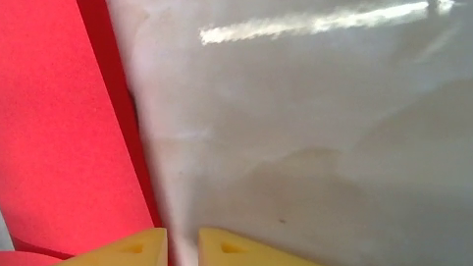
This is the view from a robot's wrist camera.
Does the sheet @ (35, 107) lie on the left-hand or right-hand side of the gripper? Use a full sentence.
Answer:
The sheet @ (35, 107) is positioned to the gripper's left.
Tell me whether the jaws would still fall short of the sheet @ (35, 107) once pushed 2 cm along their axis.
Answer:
Yes.
